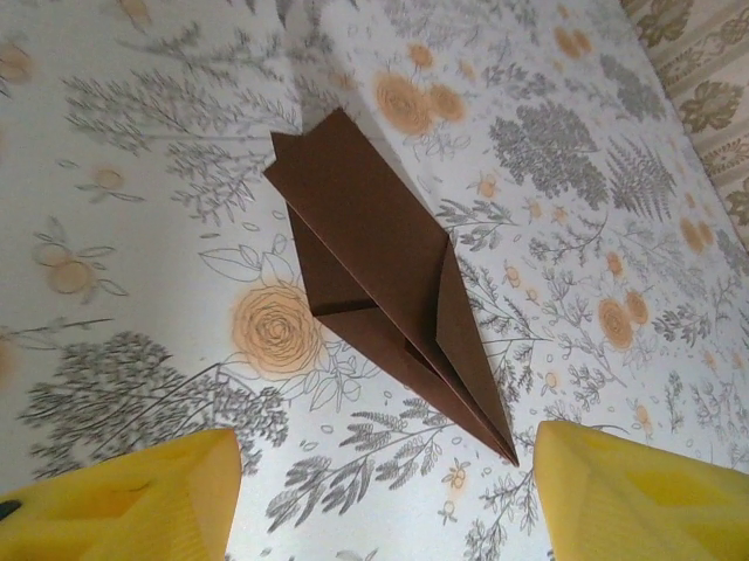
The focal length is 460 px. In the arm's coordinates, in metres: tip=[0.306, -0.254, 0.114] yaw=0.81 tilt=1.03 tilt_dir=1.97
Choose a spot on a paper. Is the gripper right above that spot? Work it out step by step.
Paper: pixel (375, 269)
Going straight down, the gripper lands at: (243, 472)
Error right in the picture ≈ 0.040 m
Error up in the picture ≈ 0.082 m
Picture right, in the arm's axes = (cos(yaw), sin(yaw)) = (cos(0.81), sin(0.81)) = (0.689, 0.724)
Picture up, in the arm's axes = (-sin(yaw), cos(yaw)) = (-0.724, 0.689)
Move = error right × picture right + error up × picture up = 0.040 × (0.689, 0.724) + 0.082 × (-0.724, 0.689) = (-0.032, 0.085) m
Target = tip + move = (0.306, -0.254) + (-0.032, 0.085) = (0.274, -0.169) m
Length of the move = √((-0.032)² + 0.085²) = 0.091 m
Lined up (within 0.02 m)? 0.091 ≥ 0.02, so no
